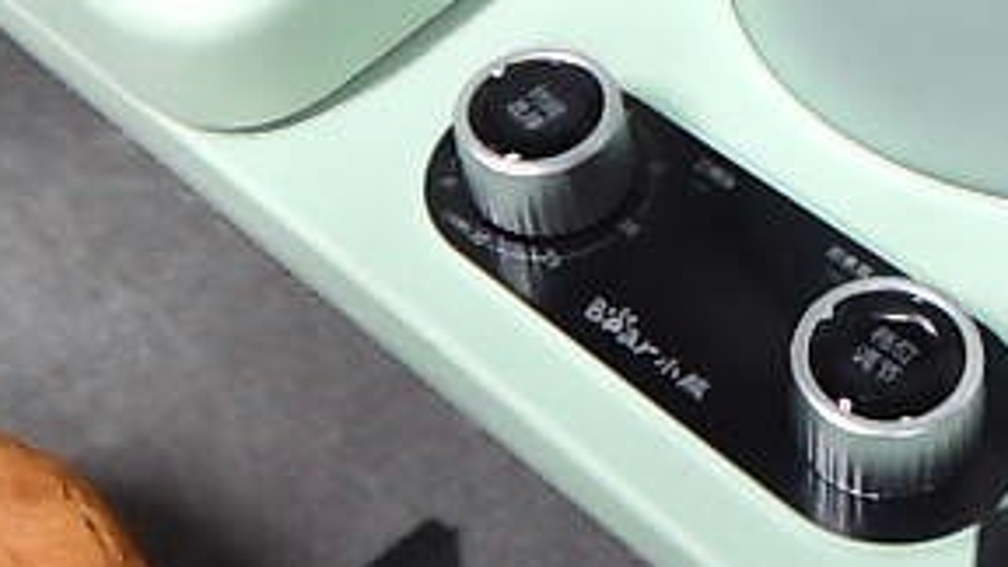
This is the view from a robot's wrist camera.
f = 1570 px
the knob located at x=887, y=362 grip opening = 3 cm
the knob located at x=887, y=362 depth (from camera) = 27 cm
